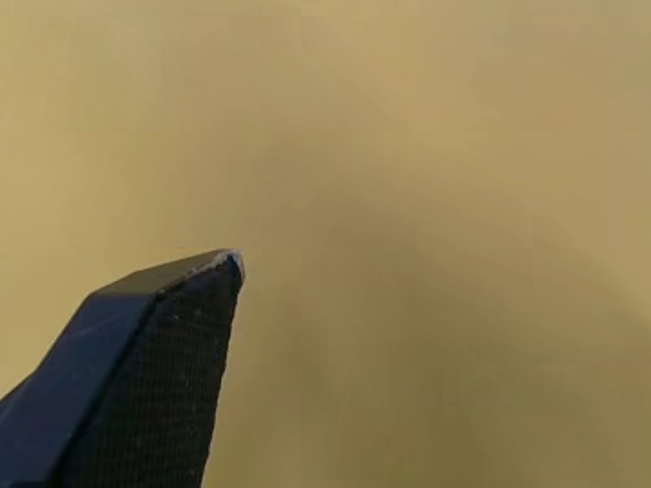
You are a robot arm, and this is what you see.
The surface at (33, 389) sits 7 centimeters from the camera.
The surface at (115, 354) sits 7 centimeters from the camera.
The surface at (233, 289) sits 10 centimeters from the camera.
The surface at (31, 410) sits 7 centimeters from the camera.
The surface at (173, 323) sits 8 centimeters from the camera.
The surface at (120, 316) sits 8 centimeters from the camera.
